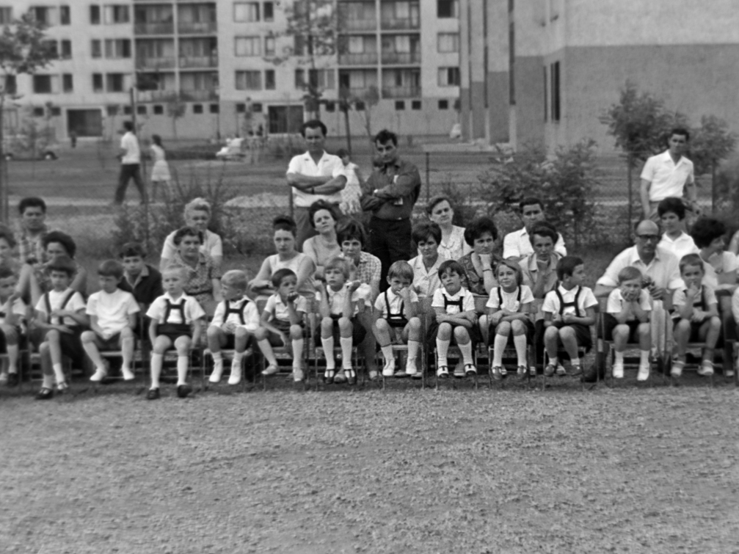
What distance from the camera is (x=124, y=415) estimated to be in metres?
9.41

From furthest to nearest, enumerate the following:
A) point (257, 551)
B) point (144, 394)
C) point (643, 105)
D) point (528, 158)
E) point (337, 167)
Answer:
point (643, 105), point (528, 158), point (337, 167), point (144, 394), point (257, 551)

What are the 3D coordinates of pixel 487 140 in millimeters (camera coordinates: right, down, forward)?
(3832, -4426, 46746)

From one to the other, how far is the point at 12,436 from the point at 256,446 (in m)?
1.64

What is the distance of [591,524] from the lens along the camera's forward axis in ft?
21.7

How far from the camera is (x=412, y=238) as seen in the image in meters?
11.3

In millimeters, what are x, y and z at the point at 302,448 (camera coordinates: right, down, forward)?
(-383, 985, 8280)

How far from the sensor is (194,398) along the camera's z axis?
9.92 meters

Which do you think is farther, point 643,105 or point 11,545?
point 643,105

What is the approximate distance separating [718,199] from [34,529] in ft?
45.9

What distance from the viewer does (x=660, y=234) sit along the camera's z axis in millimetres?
10983

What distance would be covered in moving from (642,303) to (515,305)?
0.90m

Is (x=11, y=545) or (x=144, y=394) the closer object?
(x=11, y=545)

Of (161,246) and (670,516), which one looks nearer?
(670,516)

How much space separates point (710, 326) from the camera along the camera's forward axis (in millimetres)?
10035

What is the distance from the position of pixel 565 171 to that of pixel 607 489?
32.4ft

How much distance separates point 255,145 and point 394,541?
122 ft

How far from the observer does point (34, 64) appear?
54.8 metres

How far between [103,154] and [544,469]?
4312cm

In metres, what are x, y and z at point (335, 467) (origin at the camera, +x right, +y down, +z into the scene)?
(-0.19, 1.03, 7.79)

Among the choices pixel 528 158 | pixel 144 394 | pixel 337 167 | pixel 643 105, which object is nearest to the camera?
pixel 144 394

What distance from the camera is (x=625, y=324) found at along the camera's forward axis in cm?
1013

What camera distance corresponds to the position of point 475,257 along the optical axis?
10606mm
